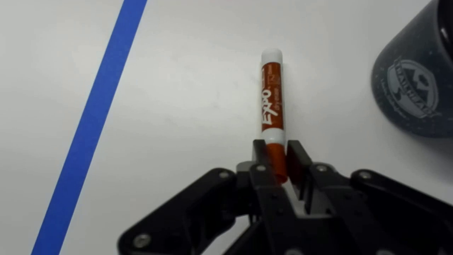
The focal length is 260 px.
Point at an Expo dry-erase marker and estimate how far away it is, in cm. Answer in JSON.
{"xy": [273, 96], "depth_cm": 19.1}
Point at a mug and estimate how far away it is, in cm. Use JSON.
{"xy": [407, 88], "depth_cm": 18.7}
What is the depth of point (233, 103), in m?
0.24
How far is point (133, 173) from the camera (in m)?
0.23
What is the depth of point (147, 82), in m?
0.25
